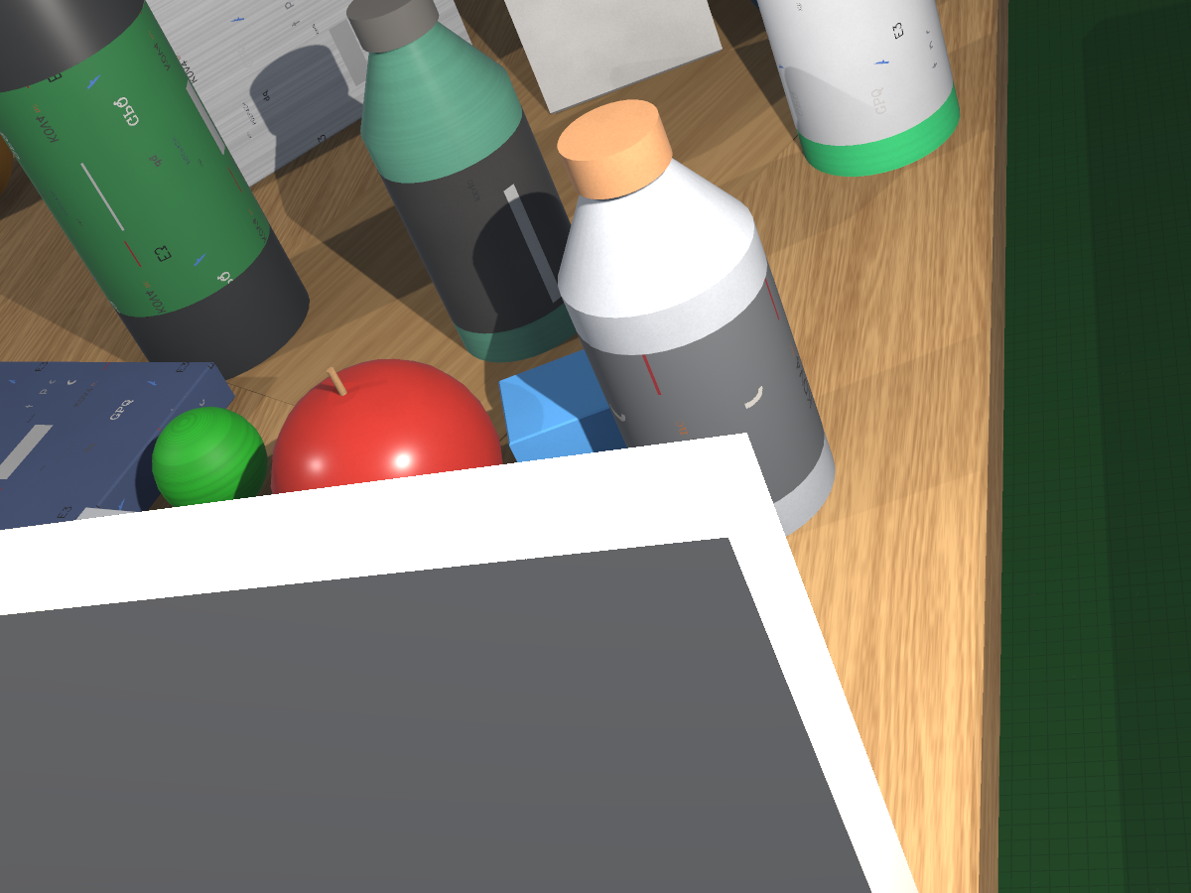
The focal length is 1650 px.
Q: The bottle near column 464, row 179 — depth in centimeters?
A: Maybe 59.4 centimeters.
Q: Let me know the depth of the spot at column 445, row 299. Answer in centimeters.
A: Maybe 64.1 centimeters.
Q: distance from camera to the ball near column 208, row 457 in centimeters?
A: The camera is 60.5 centimeters from the ball near column 208, row 457.
